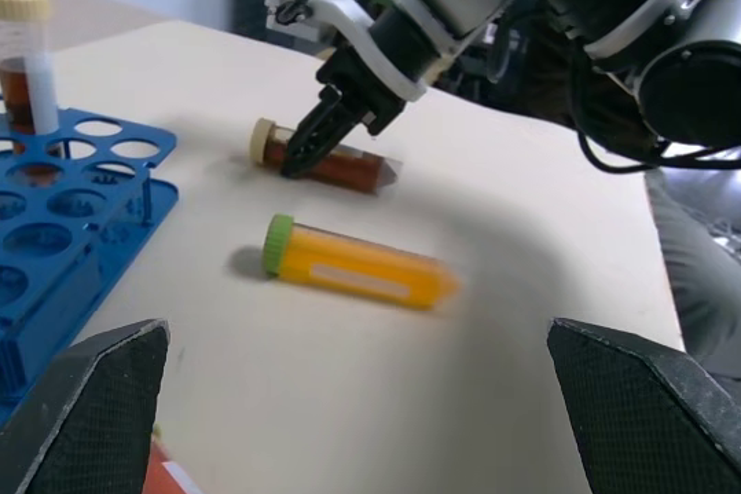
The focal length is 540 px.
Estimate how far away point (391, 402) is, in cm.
24.5
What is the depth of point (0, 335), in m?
0.19
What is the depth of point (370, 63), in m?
0.34
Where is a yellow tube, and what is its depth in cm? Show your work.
Location: (303, 255)
Edges: (266, 241), (448, 295)
Apparent size = sqrt((448 - 266)^2 + (295 - 241)^2) = 190 px
Real size ≈ 10.6 cm
Depth = focal length * real size / apparent size = 540 * 10.6 / 190 = 30.1 cm
